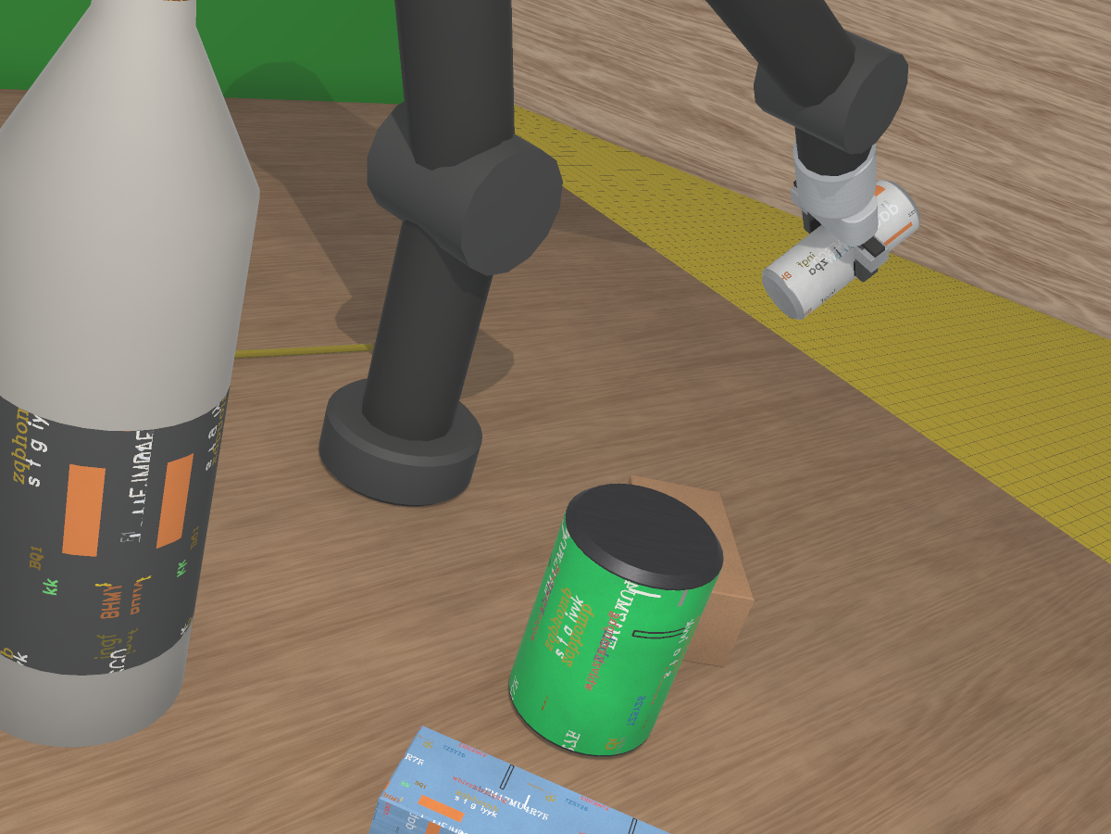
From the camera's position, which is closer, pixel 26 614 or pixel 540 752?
pixel 26 614

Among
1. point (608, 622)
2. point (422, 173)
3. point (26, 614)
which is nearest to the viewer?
point (26, 614)

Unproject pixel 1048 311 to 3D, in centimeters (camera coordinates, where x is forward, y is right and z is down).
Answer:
(341.1, 140.5, -29.9)

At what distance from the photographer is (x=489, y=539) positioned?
0.683 m

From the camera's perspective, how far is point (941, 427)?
2.556 metres

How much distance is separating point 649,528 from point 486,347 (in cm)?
37.7

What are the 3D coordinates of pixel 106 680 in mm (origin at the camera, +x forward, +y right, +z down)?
(472, -177, 104)

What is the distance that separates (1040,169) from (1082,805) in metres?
2.984

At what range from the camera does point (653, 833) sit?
1.563 feet

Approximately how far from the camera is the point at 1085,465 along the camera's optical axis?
2.592m

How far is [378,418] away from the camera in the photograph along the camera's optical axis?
68.1 centimetres

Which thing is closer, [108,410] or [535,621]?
[108,410]

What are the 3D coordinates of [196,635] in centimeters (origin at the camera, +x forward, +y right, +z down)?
(55.7, -16.7, 10.1)

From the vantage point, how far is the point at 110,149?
370 mm

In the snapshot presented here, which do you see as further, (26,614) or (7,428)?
(26,614)

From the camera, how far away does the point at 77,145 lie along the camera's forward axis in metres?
0.369

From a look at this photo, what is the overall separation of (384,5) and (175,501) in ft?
3.034

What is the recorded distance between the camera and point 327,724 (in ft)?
1.747

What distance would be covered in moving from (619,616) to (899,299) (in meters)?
2.840

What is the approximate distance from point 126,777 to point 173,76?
277 millimetres

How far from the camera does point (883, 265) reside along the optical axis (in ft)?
11.138

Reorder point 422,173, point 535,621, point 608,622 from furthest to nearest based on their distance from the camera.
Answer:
point 422,173 > point 535,621 > point 608,622

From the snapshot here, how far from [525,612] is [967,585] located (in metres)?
0.321
